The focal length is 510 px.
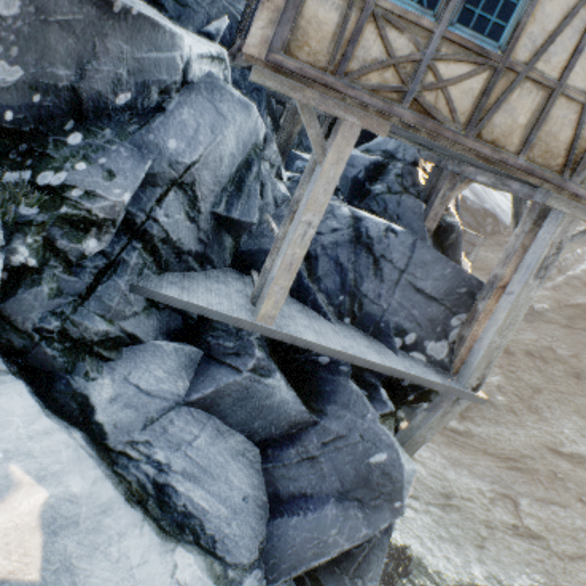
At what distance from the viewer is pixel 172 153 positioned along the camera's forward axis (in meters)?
6.03

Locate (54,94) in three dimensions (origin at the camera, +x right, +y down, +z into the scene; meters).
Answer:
(-2.50, -2.08, 4.94)

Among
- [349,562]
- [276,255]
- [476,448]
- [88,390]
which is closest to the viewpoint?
[88,390]

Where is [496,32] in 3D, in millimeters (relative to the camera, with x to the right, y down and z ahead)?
(2278, -2975, 5752)

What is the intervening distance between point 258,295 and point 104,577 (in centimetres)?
373

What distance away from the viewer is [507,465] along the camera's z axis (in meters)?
19.6

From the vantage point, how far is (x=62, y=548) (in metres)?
4.58

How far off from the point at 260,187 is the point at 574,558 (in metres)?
14.9

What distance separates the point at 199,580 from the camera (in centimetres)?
613

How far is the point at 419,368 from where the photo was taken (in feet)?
25.7

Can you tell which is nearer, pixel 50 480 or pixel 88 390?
pixel 50 480

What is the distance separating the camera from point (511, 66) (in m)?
5.91

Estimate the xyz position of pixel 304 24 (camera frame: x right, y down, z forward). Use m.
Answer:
(0.12, -2.94, 5.33)

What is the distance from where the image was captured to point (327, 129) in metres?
6.45

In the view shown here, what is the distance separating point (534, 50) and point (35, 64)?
547 cm

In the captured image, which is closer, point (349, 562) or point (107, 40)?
point (107, 40)

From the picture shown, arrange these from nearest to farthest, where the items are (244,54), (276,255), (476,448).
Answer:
(244,54)
(276,255)
(476,448)

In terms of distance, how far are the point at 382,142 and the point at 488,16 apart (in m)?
6.35

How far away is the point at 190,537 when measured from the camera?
6470 mm

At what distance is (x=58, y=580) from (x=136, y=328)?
303 centimetres

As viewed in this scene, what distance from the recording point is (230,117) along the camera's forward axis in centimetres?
677

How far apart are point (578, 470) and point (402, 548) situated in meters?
8.84

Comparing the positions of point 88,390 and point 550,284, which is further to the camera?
point 550,284
